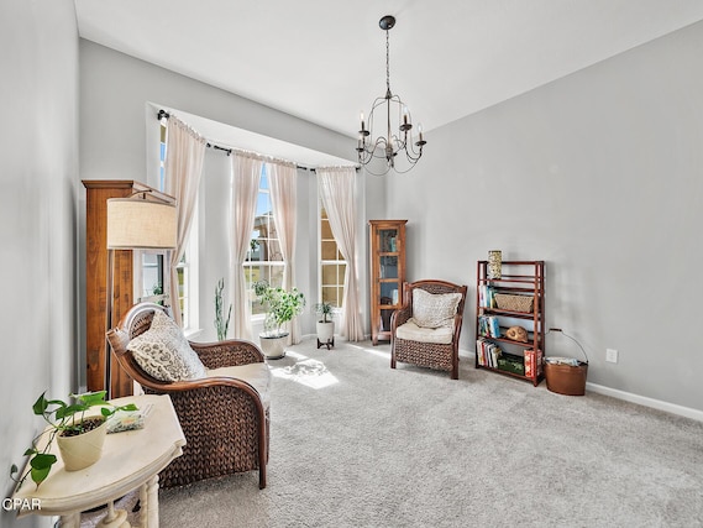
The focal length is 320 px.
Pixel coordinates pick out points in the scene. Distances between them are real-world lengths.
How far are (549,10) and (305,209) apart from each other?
3427mm

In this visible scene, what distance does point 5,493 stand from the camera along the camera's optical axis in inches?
34.4

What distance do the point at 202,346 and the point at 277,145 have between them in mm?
2649

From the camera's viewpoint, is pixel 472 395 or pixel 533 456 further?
pixel 472 395

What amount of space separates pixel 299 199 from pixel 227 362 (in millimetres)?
2972

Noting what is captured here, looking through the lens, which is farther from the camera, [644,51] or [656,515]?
[644,51]

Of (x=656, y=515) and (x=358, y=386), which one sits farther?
(x=358, y=386)

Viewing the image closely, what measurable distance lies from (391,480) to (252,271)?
318cm

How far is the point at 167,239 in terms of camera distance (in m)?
1.89

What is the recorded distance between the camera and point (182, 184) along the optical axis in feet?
10.7

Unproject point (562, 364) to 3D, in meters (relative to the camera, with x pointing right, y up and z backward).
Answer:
(1.94, -0.92, -2.93)

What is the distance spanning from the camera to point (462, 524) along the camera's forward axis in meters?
1.51

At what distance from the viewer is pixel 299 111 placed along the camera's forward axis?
3823 millimetres

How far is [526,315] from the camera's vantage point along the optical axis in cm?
325

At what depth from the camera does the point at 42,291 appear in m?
1.33

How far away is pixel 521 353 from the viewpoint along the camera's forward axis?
3.54 metres

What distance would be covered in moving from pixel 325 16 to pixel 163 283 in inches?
103

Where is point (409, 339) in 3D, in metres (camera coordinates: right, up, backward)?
(0.64, -0.83, -3.49)

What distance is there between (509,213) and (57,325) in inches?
157

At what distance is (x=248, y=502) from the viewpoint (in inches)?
64.7

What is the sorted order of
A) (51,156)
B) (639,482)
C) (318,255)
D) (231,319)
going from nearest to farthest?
1. (51,156)
2. (639,482)
3. (231,319)
4. (318,255)

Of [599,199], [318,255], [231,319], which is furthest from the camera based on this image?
[318,255]

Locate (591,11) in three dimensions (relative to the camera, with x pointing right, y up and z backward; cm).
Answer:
(174, 183, -231)
